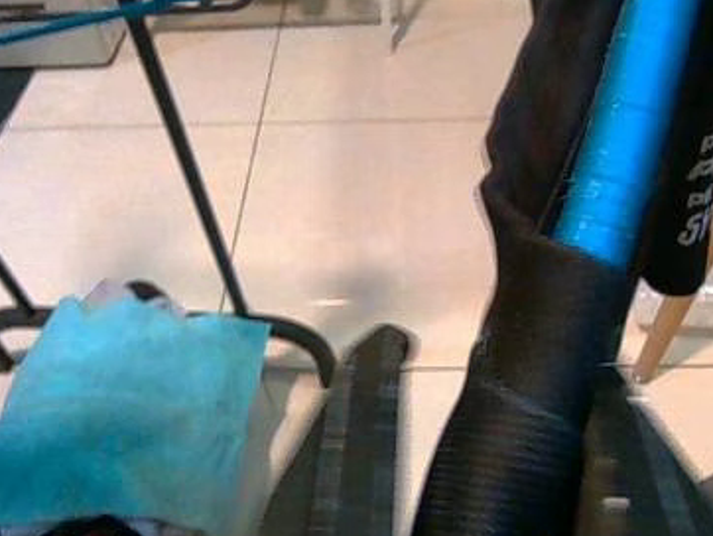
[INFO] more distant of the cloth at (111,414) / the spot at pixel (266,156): The spot at pixel (266,156).
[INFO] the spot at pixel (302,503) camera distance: 0.074 m.
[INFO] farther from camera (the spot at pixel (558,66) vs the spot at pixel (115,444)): The spot at pixel (115,444).
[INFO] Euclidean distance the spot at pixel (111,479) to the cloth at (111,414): 0.070 m.
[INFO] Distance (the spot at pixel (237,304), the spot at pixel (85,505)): 0.283 m.
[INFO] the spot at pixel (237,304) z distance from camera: 0.964 m.
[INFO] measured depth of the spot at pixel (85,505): 0.784 m.
